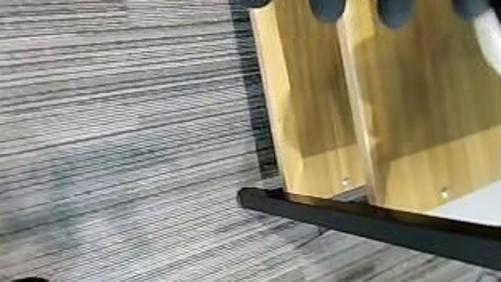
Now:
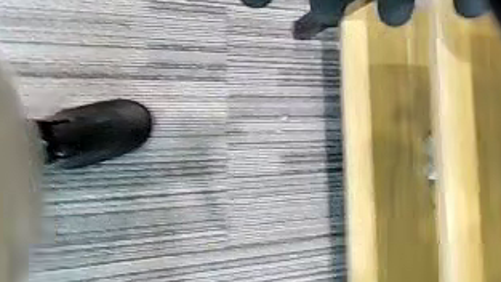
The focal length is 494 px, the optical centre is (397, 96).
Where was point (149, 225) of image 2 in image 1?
[39, 4]
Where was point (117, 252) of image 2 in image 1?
[8, 29]
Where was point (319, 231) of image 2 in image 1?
[222, 20]
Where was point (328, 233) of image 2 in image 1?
[232, 22]
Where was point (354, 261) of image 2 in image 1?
[259, 25]
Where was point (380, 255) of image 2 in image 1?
[283, 15]
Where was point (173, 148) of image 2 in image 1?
out of view
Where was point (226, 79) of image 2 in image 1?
out of view
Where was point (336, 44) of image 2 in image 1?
out of view
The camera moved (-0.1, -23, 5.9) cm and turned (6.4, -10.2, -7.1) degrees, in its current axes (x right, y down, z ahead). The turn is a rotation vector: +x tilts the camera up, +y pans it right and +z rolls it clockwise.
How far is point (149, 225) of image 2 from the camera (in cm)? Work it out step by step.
In image 1: (39, 4)
Lens distortion: small
With the camera's turn undone = (39, 4) rotated by (-6.4, 10.2, 7.1) degrees = (172, 33)
Parallax in y = 33 - 225 = -192 px
Pixels from centre = 33 - 96 = -63 px
Depth = (focal length * move down - pixels from centre * move ahead) / parallax = (494 * (-23) - (-63) * 5.9) / (-192) = (-11362 - (-371.7)) / (-192) = -10990.3 / (-192) = 57.2 cm
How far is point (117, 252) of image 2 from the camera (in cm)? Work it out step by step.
In image 1: (8, 29)
Lens distortion: small
With the camera's turn undone = (8, 29) rotated by (-6.4, 10.2, 7.1) degrees = (144, 52)
Parallax in y = 52 - 252 = -200 px
Pixels from centre = 52 - 96 = -44 px
Depth = (focal length * move down - pixels from centre * move ahead) / parallax = (494 * (-23) - (-44) * 5.9) / (-200) = (-11362 - (-259.6)) / (-200) = -11102.4 / (-200) = 55.5 cm
